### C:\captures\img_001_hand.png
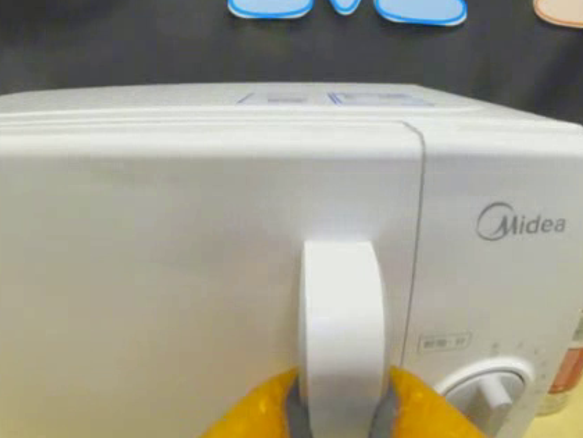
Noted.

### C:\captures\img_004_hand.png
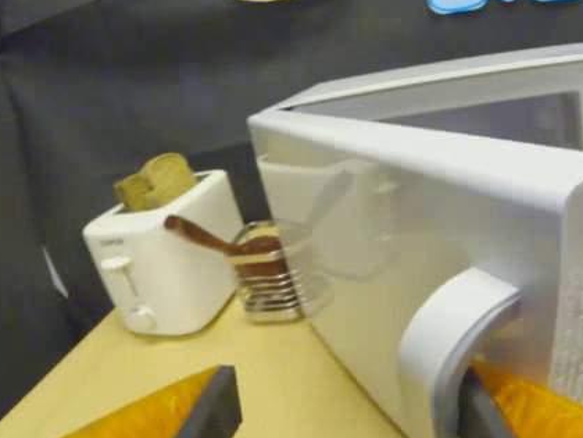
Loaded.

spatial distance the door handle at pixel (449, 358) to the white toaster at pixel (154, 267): 42 cm
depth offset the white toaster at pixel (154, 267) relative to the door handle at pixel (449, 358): 37 cm
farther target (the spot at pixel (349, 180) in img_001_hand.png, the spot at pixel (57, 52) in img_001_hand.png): The spot at pixel (57, 52) in img_001_hand.png
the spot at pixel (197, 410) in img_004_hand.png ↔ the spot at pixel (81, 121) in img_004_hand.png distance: 85 cm
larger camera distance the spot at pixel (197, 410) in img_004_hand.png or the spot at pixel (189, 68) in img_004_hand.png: The spot at pixel (189, 68) in img_004_hand.png
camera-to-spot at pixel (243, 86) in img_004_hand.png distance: 78 cm
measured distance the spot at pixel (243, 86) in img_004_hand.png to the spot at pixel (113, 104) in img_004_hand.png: 27 cm
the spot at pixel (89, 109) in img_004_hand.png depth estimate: 80 cm
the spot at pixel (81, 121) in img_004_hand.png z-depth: 81 cm
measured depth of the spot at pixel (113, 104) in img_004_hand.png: 80 cm
